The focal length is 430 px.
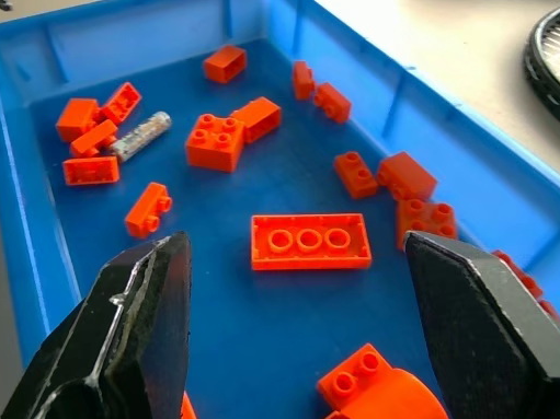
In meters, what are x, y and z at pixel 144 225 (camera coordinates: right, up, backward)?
(-0.075, -0.009, -0.233)

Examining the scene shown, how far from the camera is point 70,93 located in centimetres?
31.3

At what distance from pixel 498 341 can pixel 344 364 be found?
5.15 inches

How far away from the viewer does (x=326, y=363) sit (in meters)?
0.197

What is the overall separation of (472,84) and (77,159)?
11.57 inches

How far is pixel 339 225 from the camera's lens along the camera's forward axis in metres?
0.238

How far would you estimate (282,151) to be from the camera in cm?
28.7

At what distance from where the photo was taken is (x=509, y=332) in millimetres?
65

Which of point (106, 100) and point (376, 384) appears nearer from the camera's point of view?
point (376, 384)

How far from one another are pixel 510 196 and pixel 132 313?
0.675 feet

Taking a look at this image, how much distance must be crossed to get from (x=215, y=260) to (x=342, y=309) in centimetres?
7.0

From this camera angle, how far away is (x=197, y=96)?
1.048ft

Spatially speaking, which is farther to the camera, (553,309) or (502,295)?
(553,309)

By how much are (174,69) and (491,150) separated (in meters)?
0.239

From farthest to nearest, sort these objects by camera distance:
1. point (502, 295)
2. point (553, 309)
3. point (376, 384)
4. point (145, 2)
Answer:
point (145, 2) → point (553, 309) → point (376, 384) → point (502, 295)

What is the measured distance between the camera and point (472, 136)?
0.226 m

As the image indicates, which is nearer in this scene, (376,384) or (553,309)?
(376,384)

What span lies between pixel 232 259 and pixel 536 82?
0.272 metres

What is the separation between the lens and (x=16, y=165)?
204mm

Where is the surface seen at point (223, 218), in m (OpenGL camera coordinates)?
(-0.033, -0.005, -0.249)

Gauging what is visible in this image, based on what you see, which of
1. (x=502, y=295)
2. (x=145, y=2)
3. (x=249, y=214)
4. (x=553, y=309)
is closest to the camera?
(x=502, y=295)

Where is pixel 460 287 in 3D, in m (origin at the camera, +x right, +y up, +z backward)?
(0.031, -0.014, -0.077)

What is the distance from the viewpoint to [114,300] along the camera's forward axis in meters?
0.066
